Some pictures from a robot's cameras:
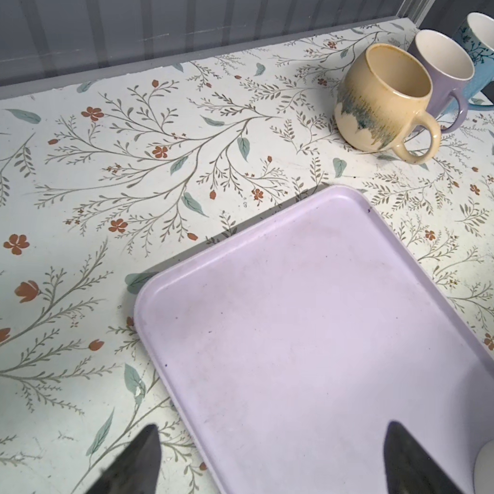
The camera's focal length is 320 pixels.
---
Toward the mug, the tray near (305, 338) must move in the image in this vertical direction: up.
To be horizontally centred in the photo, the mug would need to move left.
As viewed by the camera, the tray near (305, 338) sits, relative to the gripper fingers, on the right.
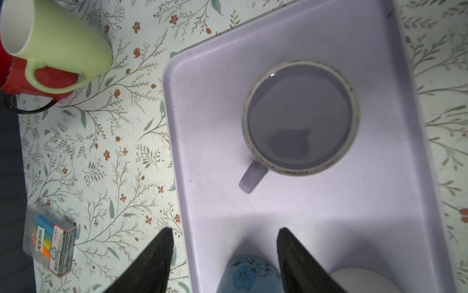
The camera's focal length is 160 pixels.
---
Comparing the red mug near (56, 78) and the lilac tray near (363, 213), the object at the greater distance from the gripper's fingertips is the red mug.
